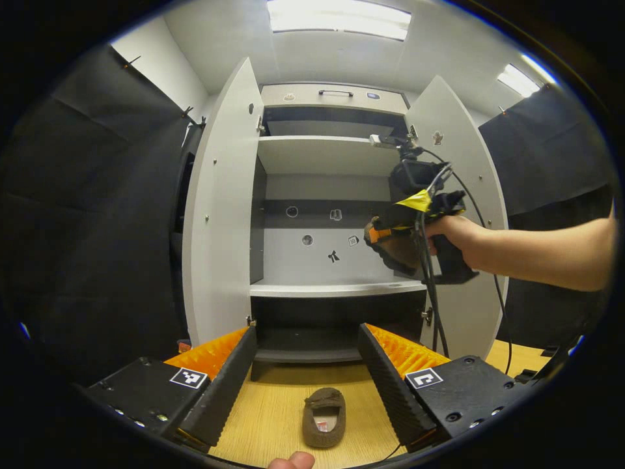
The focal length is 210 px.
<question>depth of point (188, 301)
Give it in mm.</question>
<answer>about 204 millimetres</answer>
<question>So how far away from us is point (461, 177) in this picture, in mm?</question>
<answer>about 331 millimetres</answer>
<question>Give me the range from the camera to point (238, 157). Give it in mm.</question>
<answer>about 383 millimetres</answer>
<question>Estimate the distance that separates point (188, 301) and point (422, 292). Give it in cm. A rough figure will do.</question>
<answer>about 53 centimetres</answer>
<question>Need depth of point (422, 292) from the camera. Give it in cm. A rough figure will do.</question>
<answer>about 49 centimetres</answer>
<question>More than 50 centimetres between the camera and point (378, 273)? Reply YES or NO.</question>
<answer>YES</answer>
